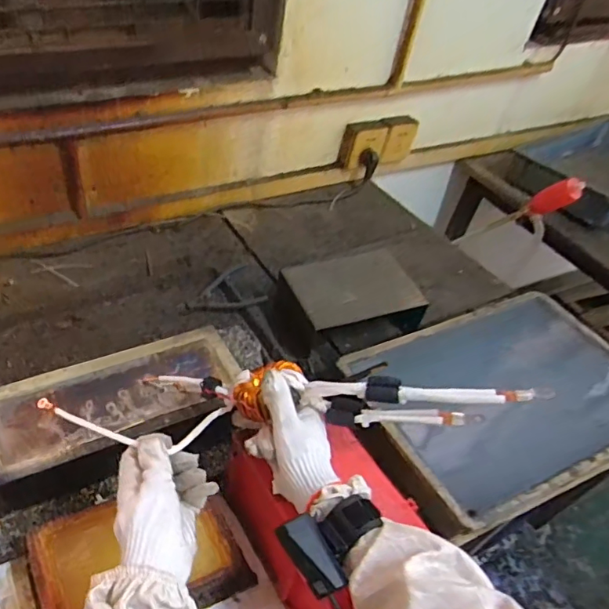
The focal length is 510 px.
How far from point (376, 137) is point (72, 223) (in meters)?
0.71

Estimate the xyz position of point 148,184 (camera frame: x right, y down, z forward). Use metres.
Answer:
(-0.321, -0.236, 1.057)

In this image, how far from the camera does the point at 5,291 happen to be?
33.18 inches

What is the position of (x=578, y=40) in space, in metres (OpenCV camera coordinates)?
(0.719, -0.691, 1.672)

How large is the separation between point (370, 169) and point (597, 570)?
1.38 m

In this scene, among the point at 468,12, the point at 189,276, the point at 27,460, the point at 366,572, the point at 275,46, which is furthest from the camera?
the point at 468,12

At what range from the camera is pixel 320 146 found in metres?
1.26

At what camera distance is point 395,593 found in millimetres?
384

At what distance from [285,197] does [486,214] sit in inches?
27.45

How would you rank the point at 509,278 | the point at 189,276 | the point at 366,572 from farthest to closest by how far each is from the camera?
the point at 509,278 → the point at 189,276 → the point at 366,572

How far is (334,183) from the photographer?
1.32 metres

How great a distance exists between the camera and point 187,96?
1.01m

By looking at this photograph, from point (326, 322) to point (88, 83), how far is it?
569 millimetres

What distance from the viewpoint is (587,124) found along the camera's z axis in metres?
1.76

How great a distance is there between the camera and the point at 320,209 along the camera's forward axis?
1.26m

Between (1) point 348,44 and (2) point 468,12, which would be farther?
(2) point 468,12

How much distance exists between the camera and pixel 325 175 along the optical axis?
1298mm

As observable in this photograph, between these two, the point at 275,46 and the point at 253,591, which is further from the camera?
the point at 275,46

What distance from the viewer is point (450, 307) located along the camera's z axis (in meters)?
1.10

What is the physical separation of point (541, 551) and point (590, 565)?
0.437ft

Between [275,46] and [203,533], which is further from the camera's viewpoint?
[275,46]

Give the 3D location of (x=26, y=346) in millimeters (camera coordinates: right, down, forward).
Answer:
(-434, 65, 748)

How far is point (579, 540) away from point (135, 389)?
163.1 cm
